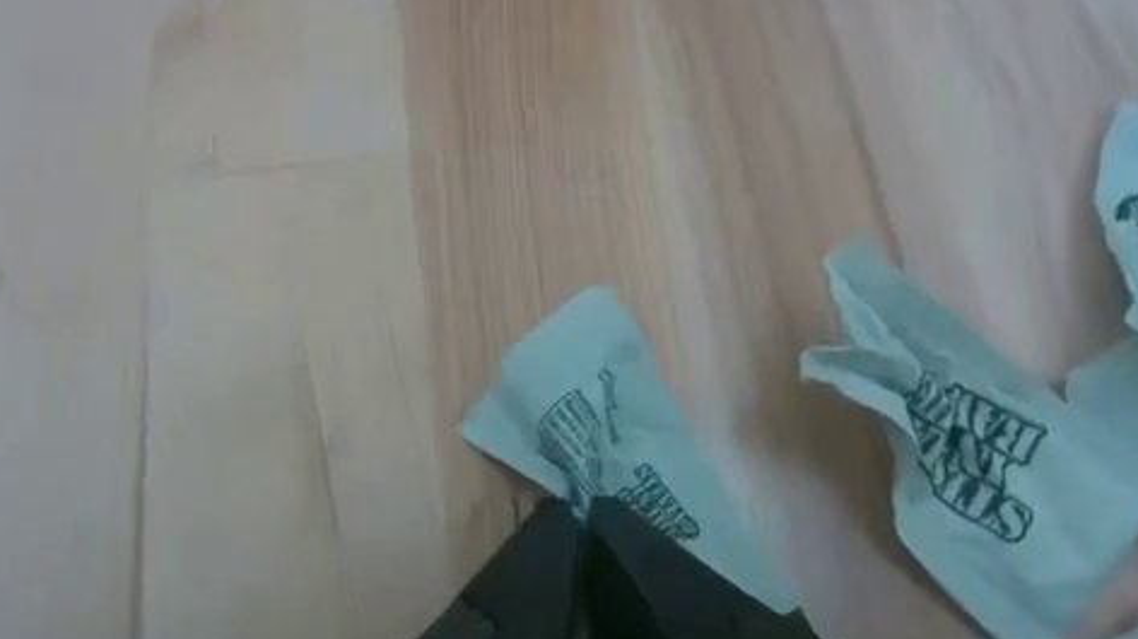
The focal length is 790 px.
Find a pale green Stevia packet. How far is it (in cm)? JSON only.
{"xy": [1023, 497], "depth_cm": 10.8}
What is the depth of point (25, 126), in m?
0.13
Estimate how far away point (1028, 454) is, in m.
0.11
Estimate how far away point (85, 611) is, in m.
0.11
